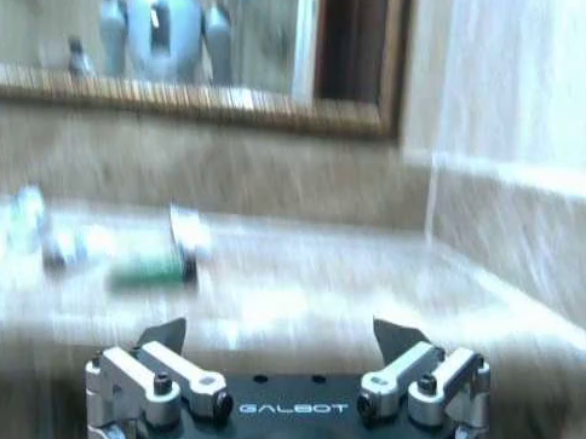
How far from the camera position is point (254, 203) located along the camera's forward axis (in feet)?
2.41

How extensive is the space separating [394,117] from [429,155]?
95 mm

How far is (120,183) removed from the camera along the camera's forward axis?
27.28 inches

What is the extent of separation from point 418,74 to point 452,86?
6.7 centimetres

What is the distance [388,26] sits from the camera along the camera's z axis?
2.371 ft

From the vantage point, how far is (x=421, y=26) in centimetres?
75.2

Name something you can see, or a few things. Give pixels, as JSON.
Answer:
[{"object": "white tube", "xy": [188, 232]}, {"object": "green tube", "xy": [145, 269]}]

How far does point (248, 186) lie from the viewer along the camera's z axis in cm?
73.0

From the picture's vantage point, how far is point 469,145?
0.71m

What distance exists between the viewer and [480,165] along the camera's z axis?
0.68 meters

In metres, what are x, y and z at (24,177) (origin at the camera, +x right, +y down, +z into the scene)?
(-0.481, -0.057, 0.665)

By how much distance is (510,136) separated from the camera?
614 mm

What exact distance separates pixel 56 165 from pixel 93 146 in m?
0.07

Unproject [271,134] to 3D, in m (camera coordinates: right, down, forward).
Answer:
(-0.042, -0.118, 0.725)

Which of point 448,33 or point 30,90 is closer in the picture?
point 30,90

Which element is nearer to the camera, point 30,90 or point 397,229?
point 30,90

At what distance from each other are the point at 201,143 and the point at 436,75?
1.492 feet
